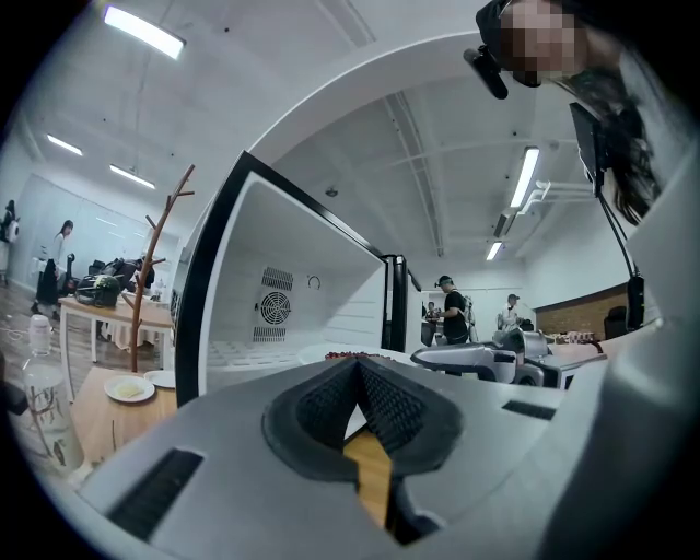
<question>which one closer to camera, the surface at x=398, y=228 or the surface at x=391, y=146?</question>
<answer>surface at x=391, y=146</answer>
<question>which one closer to camera, the surface at x=423, y=220 or the surface at x=452, y=259?</question>
<answer>surface at x=423, y=220</answer>
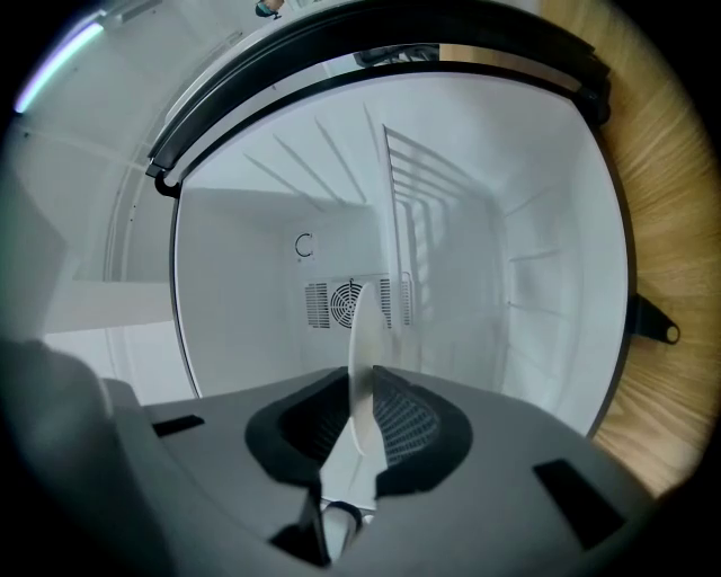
<question>which one closer to camera, the surface at x=215, y=216 or the surface at x=444, y=220?</question>
<answer>surface at x=215, y=216</answer>
<question>which one closer to camera, the surface at x=352, y=401 or the surface at x=499, y=388?</question>
<answer>surface at x=352, y=401</answer>
